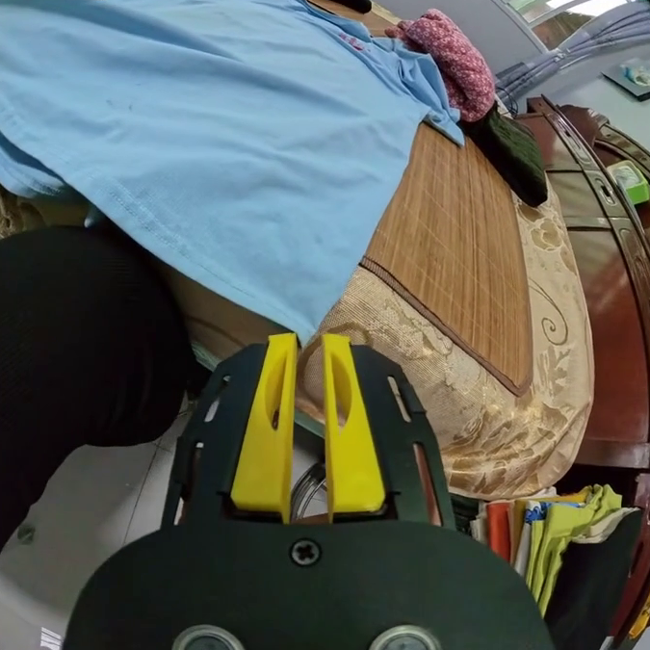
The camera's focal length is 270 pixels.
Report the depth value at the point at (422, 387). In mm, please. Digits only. 233
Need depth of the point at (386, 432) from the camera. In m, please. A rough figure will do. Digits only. 0.07
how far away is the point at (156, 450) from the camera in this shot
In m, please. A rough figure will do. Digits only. 0.52
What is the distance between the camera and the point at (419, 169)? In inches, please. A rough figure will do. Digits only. 12
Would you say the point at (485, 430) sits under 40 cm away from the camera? yes
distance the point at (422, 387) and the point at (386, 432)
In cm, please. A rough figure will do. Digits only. 18
